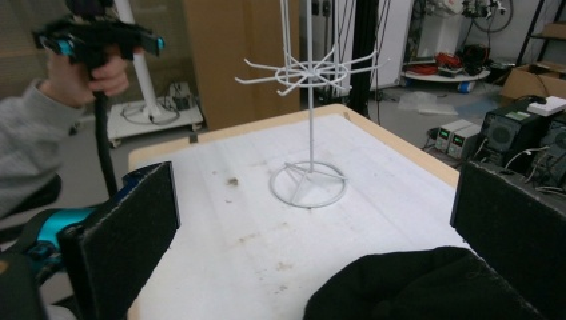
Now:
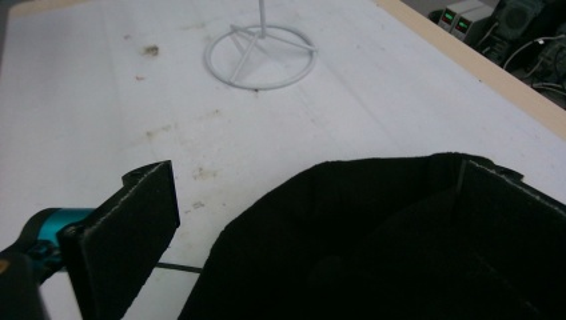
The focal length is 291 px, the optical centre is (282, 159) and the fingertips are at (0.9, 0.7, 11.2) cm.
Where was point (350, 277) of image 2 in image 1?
[395, 311]
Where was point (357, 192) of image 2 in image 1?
[390, 273]
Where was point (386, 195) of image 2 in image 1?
[409, 274]
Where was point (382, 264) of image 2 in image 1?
[411, 304]
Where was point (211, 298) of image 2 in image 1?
out of view
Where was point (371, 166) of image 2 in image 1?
[397, 256]
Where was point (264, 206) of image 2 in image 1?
[333, 284]
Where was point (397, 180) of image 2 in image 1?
[414, 264]
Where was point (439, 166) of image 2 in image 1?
[439, 254]
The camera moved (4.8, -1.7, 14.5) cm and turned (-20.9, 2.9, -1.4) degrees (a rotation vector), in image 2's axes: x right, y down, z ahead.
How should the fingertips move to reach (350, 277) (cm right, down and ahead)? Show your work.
Same point in image 1: (395, 311)
Lens distortion: small
Without the rotation = (395, 311) rotated by (20.9, -2.9, 1.4) degrees = (365, 194)
Shift in y = 194 − 277 = -83 px
Pixels from centre = 194 − 159 = 35 px
Depth = (focal length × move down − pixels from centre × move ahead) / shift = (291 × (-1.7) − 35 × 14.5) / (-83) = (-494.7 − 507.5) / (-83) = -1002.2 / (-83) = 12.1 cm
Right of the camera = (x − centre x) × depth / focal length = (350 − 282) × 12.1 / 291 = 2.8 cm
Down from the camera = (y − centre y) × depth / focal length = (277 − 159) × 12.1 / 291 = 4.9 cm
From the fingertips = (right, down, depth) − fingertips = (2.8, 4.9, 12.1) − (0.9, 0.7, 11.2) = (1.9, 4.2, 0.9) cm
Between the fingers? no
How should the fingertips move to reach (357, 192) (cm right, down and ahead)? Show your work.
Same point in image 1: (390, 273)
Lens distortion: small
Without the rotation = (390, 273) rotated by (20.9, -2.9, 1.4) degrees = (365, 163)
Shift in y = 163 − 192 = -29 px
Pixels from centre = 163 − 159 = 4 px
Depth = (focal length × move down − pixels from centre × move ahead) / shift = (291 × (-1.7) − 4 × 14.5) / (-29) = (-494.7 − 58) / (-29) = -552.7 / (-29) = 19.1 cm
Right of the camera = (x − centre x) × depth / focal length = (357 − 282) × 19.1 / 291 = 4.9 cm
Down from the camera = (y − centre y) × depth / focal length = (192 − 159) × 19.1 / 291 = 2.2 cm
From the fingertips = (right, down, depth) − fingertips = (4.9, 2.2, 19.1) − (0.9, 0.7, 11.2) = (4.0, 1.5, 7.9) cm
Between the fingers? no
